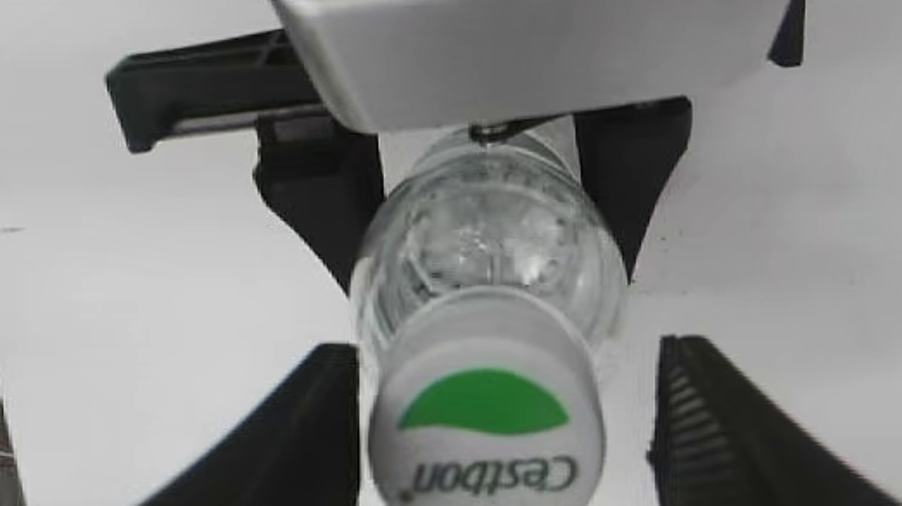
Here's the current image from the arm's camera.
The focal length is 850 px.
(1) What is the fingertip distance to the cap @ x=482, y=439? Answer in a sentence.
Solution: The cap @ x=482, y=439 sits 14 millimetres from the gripper's fingertips.
